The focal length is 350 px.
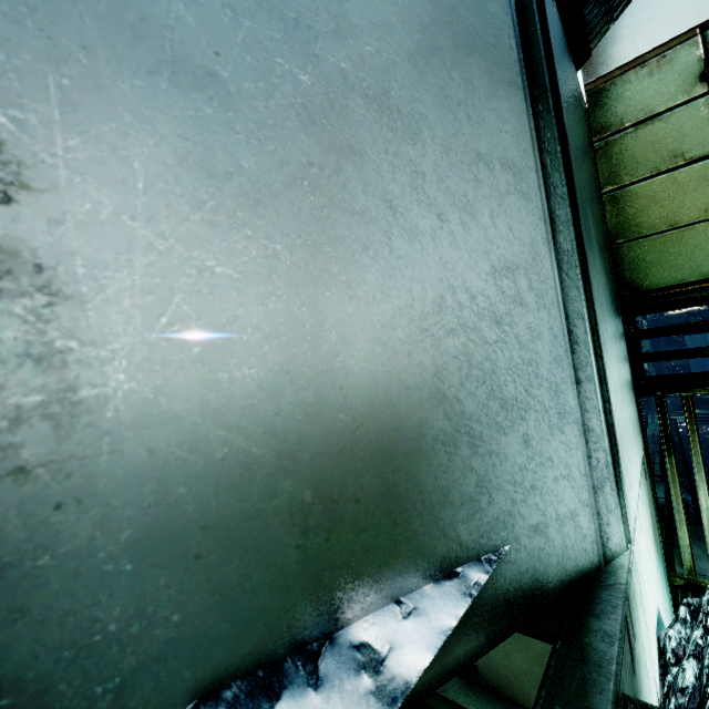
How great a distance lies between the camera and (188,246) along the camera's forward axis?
700 mm

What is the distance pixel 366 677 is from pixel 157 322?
0.76 m

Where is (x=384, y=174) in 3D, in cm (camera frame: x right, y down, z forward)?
(8, -49, 97)

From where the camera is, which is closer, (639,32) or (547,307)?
(547,307)

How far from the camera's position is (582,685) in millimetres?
836

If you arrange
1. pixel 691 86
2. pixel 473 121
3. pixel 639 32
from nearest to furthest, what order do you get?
pixel 473 121
pixel 691 86
pixel 639 32

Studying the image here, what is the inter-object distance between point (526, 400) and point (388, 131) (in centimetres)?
92

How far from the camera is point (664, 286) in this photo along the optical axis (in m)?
2.65

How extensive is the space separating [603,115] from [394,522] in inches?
142

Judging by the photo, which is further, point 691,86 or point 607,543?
point 691,86

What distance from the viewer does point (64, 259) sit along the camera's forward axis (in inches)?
23.6

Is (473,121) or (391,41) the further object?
(473,121)

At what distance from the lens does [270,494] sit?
724 mm

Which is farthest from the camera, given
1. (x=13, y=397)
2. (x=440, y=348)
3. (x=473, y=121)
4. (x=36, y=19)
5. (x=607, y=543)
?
(x=607, y=543)

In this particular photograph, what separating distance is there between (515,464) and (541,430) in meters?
0.17

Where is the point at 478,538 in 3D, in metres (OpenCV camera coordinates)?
(0.34, 0.51, 0.98)

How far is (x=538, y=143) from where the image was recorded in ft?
4.45

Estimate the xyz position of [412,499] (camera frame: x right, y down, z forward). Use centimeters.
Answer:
(15, 36, 89)

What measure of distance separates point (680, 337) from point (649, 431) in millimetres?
8850

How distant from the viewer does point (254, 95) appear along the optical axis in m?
0.80

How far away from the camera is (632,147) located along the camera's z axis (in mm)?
2738

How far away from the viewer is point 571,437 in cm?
125

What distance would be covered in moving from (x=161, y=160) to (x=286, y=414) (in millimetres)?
563
